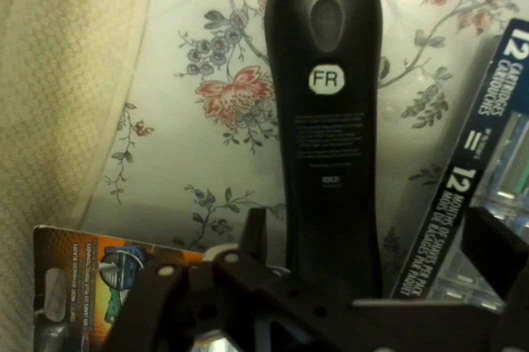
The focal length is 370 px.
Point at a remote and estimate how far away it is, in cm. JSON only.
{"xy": [328, 142], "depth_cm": 16.2}
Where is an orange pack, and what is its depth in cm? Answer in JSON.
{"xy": [95, 262], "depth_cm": 18.8}
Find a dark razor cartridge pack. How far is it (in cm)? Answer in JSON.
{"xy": [451, 192], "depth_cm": 16.9}
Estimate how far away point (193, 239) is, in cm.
21.2
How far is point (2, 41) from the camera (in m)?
0.164
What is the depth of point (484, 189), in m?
0.168
